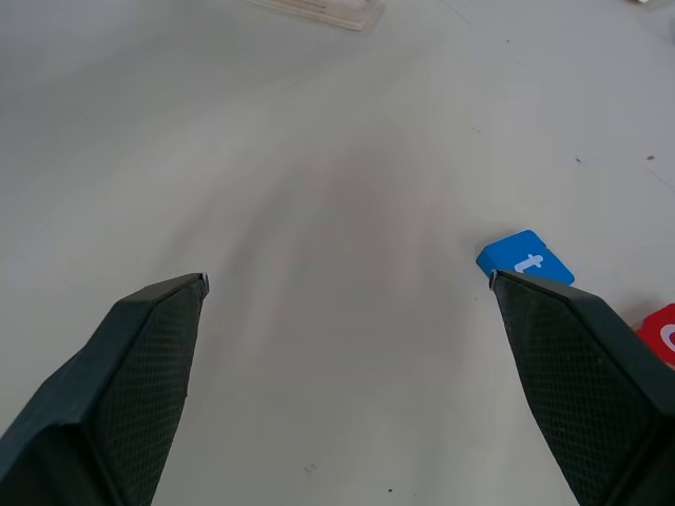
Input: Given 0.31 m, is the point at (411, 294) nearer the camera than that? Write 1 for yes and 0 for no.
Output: 1
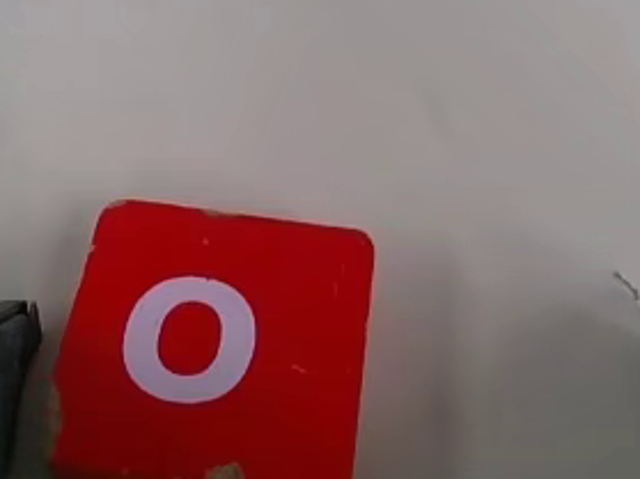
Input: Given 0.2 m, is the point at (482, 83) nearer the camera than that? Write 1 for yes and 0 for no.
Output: 1
